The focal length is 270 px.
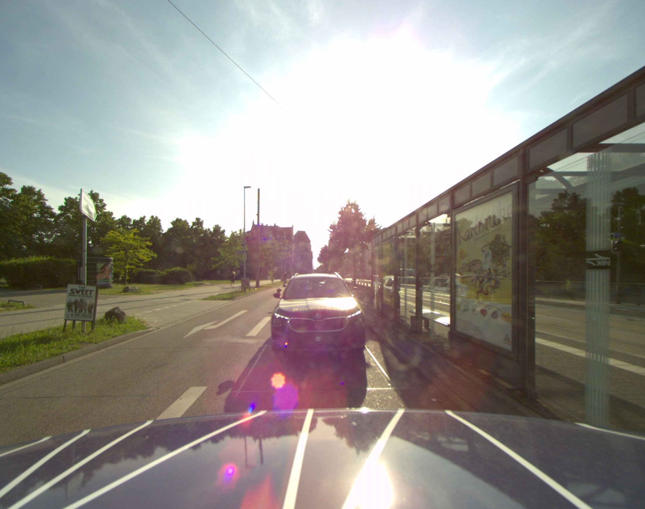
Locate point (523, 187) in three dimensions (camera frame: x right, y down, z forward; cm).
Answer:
(194, -64, 275)

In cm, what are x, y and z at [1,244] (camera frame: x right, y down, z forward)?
(-3538, -111, 2806)

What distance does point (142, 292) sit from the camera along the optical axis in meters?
19.9

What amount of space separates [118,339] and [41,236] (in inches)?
1804

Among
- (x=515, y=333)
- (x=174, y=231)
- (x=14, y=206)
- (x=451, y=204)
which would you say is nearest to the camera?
(x=515, y=333)

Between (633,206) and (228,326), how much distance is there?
2687 centimetres

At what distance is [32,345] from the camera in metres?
5.42

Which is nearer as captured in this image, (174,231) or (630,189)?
(630,189)

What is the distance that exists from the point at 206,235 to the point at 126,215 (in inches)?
572

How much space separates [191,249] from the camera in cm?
5124

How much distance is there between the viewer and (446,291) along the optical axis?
22.7 metres

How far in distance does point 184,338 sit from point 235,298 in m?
10.2

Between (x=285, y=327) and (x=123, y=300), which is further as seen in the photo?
(x=123, y=300)

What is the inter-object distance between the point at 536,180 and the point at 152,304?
15198mm

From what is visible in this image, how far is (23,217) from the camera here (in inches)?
1264

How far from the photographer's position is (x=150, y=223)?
48074mm

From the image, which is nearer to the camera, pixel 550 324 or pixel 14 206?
pixel 550 324

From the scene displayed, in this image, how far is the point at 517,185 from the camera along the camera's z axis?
2871 mm

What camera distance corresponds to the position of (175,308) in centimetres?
1196

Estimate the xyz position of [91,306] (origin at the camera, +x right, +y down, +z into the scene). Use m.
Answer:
(-5.53, 1.25, 6.10)

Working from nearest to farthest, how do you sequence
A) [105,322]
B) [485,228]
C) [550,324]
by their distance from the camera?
[485,228]
[105,322]
[550,324]

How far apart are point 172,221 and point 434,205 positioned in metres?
56.9

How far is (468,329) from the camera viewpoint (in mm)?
3528
